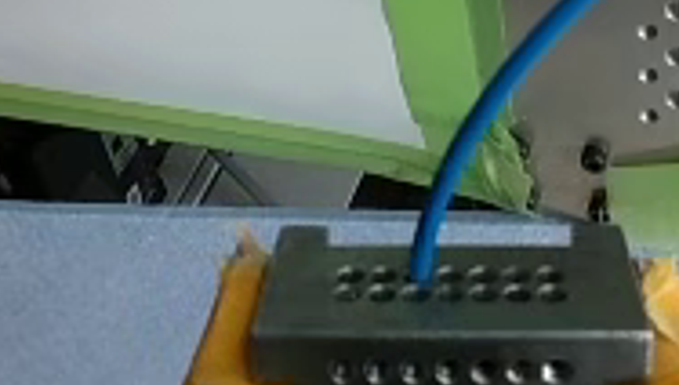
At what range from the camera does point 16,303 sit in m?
0.541

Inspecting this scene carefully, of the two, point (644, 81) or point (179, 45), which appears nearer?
point (644, 81)

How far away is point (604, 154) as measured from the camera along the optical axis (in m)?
0.403

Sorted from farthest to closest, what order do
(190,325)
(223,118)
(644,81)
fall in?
(190,325) → (223,118) → (644,81)

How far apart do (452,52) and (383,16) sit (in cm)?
2.8

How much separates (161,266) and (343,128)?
0.109 metres

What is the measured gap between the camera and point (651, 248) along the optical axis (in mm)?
430

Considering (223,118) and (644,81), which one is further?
(223,118)

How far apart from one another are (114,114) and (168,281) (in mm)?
81

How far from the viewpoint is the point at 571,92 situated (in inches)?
15.14

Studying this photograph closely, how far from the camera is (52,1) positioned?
1.524 ft

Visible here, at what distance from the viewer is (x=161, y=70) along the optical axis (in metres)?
0.472

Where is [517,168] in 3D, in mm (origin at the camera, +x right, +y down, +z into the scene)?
(70, -9, 424)

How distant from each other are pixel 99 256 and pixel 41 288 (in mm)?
43

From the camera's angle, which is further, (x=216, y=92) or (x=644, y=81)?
(x=216, y=92)

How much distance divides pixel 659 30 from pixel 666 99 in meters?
0.032

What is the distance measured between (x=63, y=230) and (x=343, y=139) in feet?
0.438

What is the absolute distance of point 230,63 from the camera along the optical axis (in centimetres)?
45.0

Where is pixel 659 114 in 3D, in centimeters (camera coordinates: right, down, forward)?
(11.2, -2.7, 37.6)

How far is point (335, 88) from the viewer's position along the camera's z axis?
437 mm

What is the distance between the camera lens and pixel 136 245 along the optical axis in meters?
0.494

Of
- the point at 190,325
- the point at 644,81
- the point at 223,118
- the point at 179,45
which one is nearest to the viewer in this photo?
the point at 644,81

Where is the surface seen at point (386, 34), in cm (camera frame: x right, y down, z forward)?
(1.7, -5.8, 39.8)
